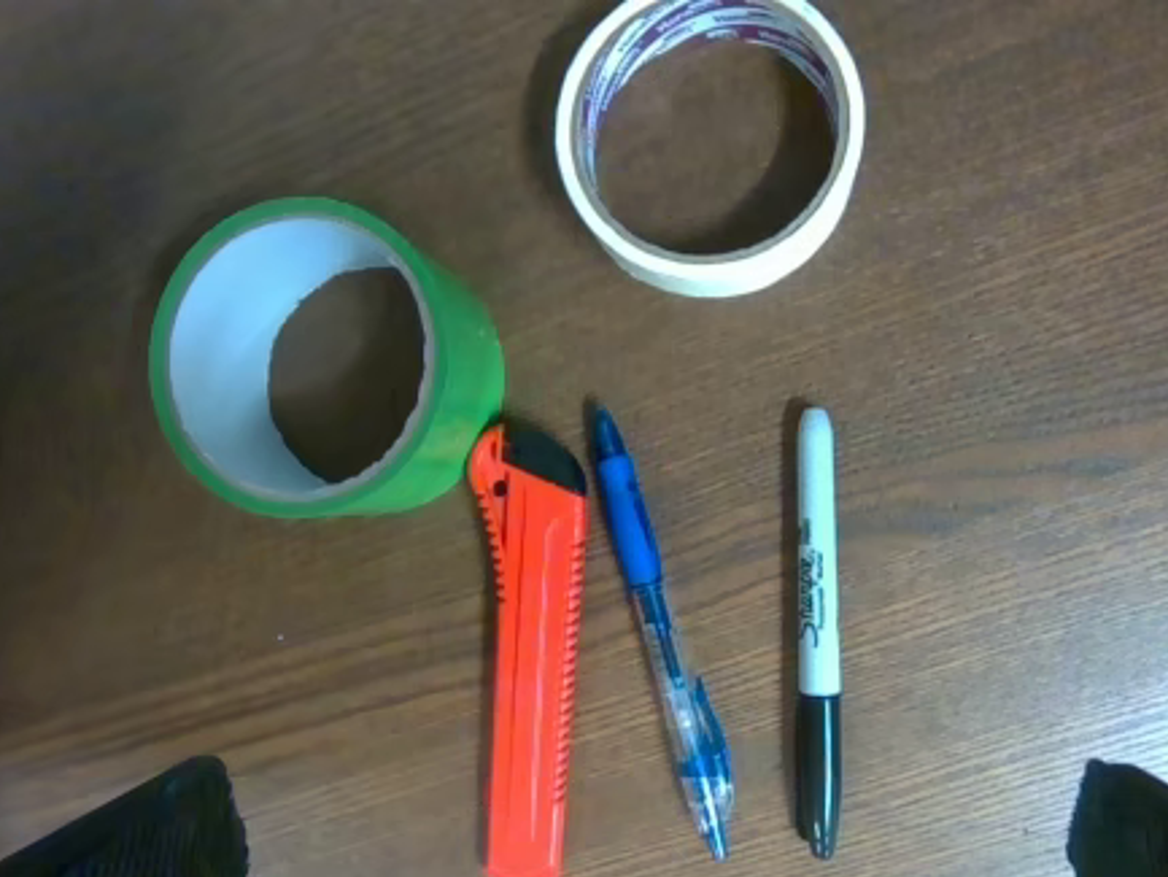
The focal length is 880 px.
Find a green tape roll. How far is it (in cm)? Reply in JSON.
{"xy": [298, 241], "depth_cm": 26.0}
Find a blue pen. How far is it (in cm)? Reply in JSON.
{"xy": [691, 727], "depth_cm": 27.1}
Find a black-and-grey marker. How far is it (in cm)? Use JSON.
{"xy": [818, 578], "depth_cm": 26.4}
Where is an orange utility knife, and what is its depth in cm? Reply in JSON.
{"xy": [524, 470], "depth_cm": 27.0}
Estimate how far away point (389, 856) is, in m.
0.290
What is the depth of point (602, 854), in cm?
28.2
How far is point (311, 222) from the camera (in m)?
0.247
